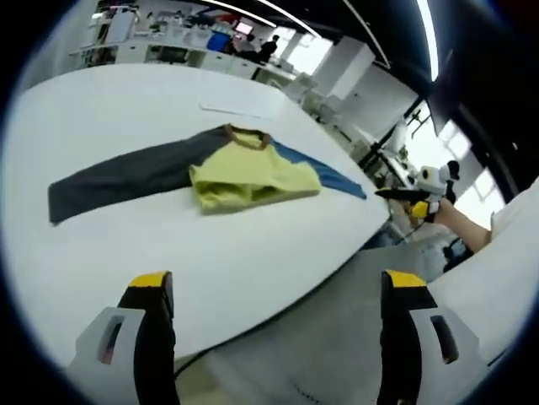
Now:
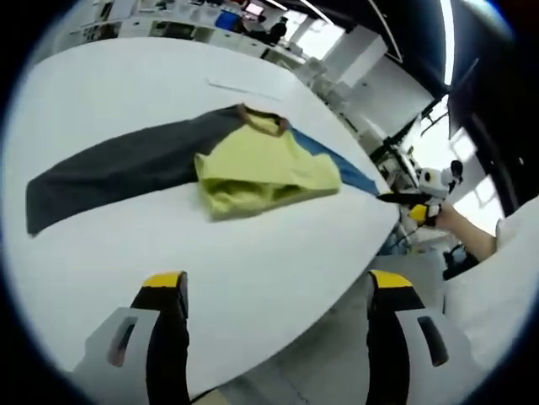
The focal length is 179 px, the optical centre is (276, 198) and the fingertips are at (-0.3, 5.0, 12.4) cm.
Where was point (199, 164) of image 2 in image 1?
[192, 172]
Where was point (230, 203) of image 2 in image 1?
[216, 201]
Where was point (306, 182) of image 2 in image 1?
[284, 185]
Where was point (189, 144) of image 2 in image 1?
[185, 158]
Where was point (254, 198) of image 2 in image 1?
[235, 197]
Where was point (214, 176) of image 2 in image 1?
[203, 180]
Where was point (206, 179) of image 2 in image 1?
[197, 182]
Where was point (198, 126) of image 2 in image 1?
[192, 145]
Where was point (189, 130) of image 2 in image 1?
[185, 148]
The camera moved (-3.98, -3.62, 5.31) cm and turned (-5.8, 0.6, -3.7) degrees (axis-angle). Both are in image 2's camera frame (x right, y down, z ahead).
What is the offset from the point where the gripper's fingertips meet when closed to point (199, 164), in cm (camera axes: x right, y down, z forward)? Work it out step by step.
In image 1: (192, 172)
Lens distortion: small
Corrected for the turn = (192, 172) rotated by (5.8, -0.6, 3.7) degrees = (190, 147)
Parallax in y = 147 - 164 = -17 px
Pixels from centre = 147 - 198 = -51 px
Depth = (focal length · move down - pixels from centre · move ahead) / parallax = (179 · (-3.62) - (-51) · 5.31) / (-17) = (-647.98 - (-270.81)) / (-17) = -377.17 / (-17) = 22.2 cm
Right of the camera ≈ -10.4 cm
Down from the camera ≈ -4.6 cm
Offset = (right, down, depth) - fingertips = (-10.4, -4.6, 22.2) - (-0.3, 5.0, 12.4) = (-10.1, -9.6, 9.8) cm
Would closing now pinch that exact spot? no
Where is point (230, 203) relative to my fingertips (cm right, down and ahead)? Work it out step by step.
In image 1: (216, 201)
Lens distortion: small
Corrected for the turn = (216, 201) rotated by (5.8, -0.6, 3.7) degrees = (214, 179)
Parallax in y = 179 - 203 = -24 px
Pixels from centre = 179 - 198 = -19 px
Depth = (focal length · move down - pixels from centre · move ahead) / parallax = (179 · (-3.62) - (-19) · 5.31) / (-24) = (-647.98 - (-100.89)) / (-24) = -547.09 / (-24) = 22.8 cm
Right of the camera ≈ -6.0 cm
Down from the camera ≈ 0.7 cm
Offset = (right, down, depth) - fingertips = (-6.0, 0.7, 22.8) - (-0.3, 5.0, 12.4) = (-5.7, -4.3, 10.4) cm
Would closing now pinch that exact spot? no
